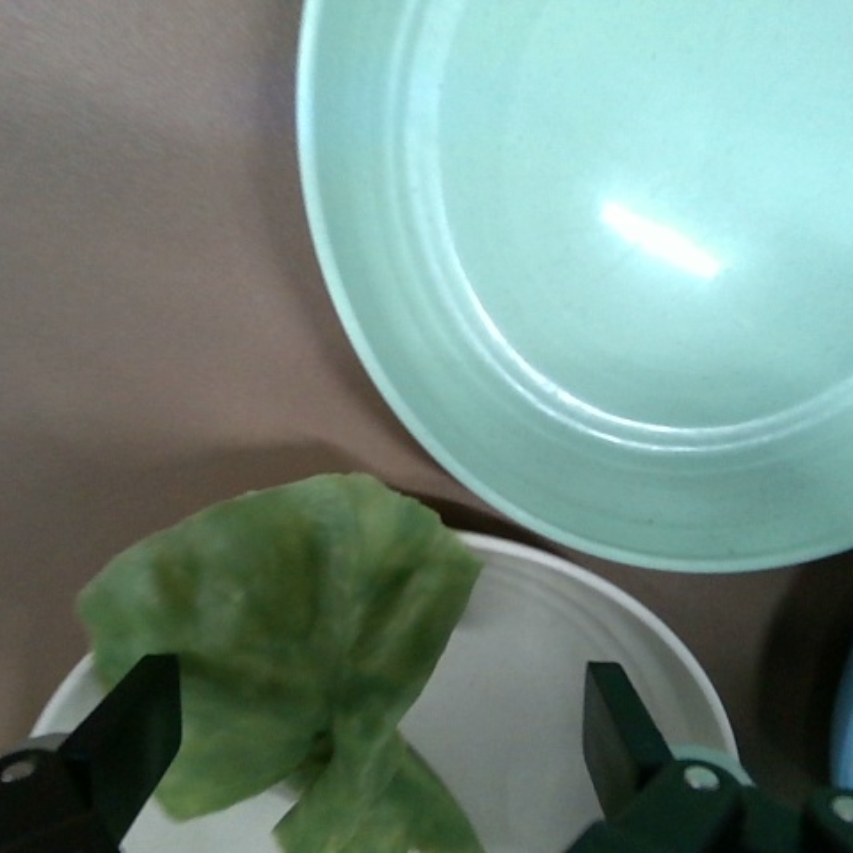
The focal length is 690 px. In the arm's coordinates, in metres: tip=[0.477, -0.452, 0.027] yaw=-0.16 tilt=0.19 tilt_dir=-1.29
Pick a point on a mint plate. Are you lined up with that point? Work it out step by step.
Mint plate: pixel (654, 267)
Going straight down, the gripper lands at: (383, 694)
Gap right in the picture ~ 0.069 m
Gap up in the picture ~ 0.097 m
Picture right, in the arm's axes = (cos(yaw), sin(yaw)) = (cos(-0.16), sin(-0.16)) = (0.987, -0.159)
Picture up, in the arm's axes = (-sin(yaw), cos(yaw)) = (0.159, 0.987)
Move = gap right * picture right + gap up * picture up = 0.069 * (0.987, -0.159) + 0.097 * (0.159, 0.987) = (0.084, 0.085) m
New position = tip + move = (0.477, -0.452) + (0.084, 0.085) = (0.561, -0.367) m
Length of the move = sqrt(0.084**2 + 0.085**2) = 0.120 m
Lined up (within 0.02 m)? 0.120 >= 0.02, so no
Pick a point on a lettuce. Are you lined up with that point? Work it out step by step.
Lettuce: pixel (288, 651)
Going straight down, the gripper lands at: (383, 694)
Gap right in the picture ~ -0.020 m
Gap up in the picture ~ 0.019 m
Picture right, in the arm's axes = (cos(yaw), sin(yaw)) = (cos(-0.16), sin(-0.16)) = (0.987, -0.159)
Picture up, in the arm's axes = (-sin(yaw), cos(yaw)) = (0.159, 0.987)
Move = gap right * picture right + gap up * picture up = -0.020 * (0.987, -0.159) + 0.019 * (0.159, 0.987) = (-0.017, 0.022) m
New position = tip + move = (0.477, -0.452) + (-0.017, 0.022) = (0.460, -0.430) m
Length of the move = sqrt((-0.017)**2 + 0.022**2) = 0.028 m
Lined up (within 0.02 m)? 0.028 >= 0.02, so no
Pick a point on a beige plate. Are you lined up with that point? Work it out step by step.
Beige plate: pixel (564, 651)
Going straight down, the gripper lands at: (383, 694)
Gap right in the picture ~ 0.051 m
Gap up in the picture ~ -0.007 m, after correcting for the viewing angle (in raw pixels, the point is above the landing spot)
Picture right, in the arm's axes = (cos(yaw), sin(yaw)) = (cos(-0.16), sin(-0.16)) = (0.987, -0.159)
Picture up, in the arm's axes = (-sin(yaw), cos(yaw)) = (0.159, 0.987)
Move = gap right * picture right + gap up * picture up = 0.051 * (0.987, -0.159) + (-0.007) * (0.159, 0.987) = (0.049, -0.015) m
New position = tip + move = (0.477, -0.452) + (0.049, -0.015) = (0.526, -0.467) m
Length of the move = sqrt(0.049**2 + (-0.015)**2) = 0.051 m
Lined up (within 0.02 m)? 0.051 >= 0.02, so no
